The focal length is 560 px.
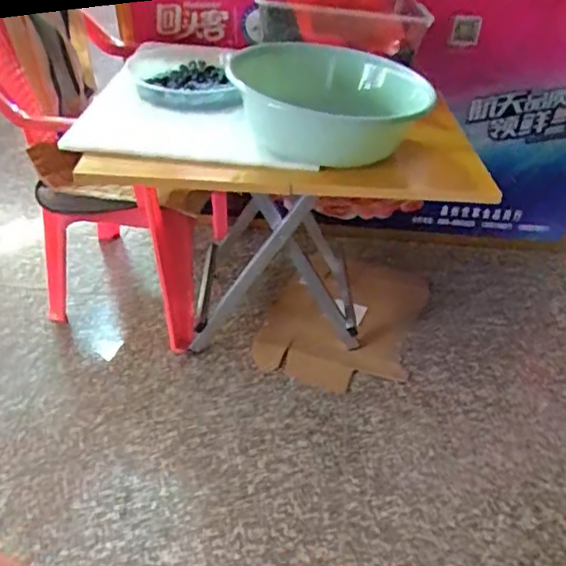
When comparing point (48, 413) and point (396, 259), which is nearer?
point (48, 413)

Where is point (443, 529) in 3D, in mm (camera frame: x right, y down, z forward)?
(262, 401, 915)

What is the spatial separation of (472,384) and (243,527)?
54.3 cm

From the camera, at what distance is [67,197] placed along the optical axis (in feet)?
3.423

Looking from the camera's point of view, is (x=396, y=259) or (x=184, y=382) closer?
(x=184, y=382)

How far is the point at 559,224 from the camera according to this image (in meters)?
1.471

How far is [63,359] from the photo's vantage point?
1172mm

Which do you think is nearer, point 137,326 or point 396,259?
point 137,326

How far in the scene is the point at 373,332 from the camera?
1261mm

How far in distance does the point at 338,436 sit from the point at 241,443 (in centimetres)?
17.9

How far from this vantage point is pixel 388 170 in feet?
2.698

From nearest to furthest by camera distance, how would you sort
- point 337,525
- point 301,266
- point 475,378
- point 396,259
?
1. point 337,525
2. point 475,378
3. point 301,266
4. point 396,259

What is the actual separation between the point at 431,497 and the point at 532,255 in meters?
0.808

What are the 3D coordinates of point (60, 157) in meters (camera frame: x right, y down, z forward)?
(-0.426, -0.240, 1.074)

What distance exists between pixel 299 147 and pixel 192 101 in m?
0.214

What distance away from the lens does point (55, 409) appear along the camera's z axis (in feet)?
3.544

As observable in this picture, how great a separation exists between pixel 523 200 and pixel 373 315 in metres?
0.513

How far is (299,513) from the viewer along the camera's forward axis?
0.928 meters

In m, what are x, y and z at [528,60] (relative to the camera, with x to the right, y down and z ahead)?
(0.545, -0.492, 1.246)

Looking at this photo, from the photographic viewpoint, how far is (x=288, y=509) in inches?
36.72

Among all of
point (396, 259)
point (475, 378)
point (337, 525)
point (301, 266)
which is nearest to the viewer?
point (337, 525)

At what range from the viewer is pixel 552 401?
3.622ft

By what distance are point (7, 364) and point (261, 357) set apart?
0.514m
